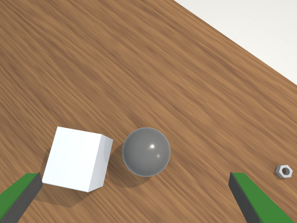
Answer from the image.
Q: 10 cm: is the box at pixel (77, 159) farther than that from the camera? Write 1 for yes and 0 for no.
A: 1
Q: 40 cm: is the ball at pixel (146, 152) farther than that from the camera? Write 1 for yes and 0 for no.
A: 0
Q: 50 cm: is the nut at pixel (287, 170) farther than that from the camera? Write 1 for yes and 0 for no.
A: 0
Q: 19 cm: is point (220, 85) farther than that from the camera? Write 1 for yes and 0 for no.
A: 1
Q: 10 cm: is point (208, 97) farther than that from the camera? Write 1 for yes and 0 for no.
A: 1
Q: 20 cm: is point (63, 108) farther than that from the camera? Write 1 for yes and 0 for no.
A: 1
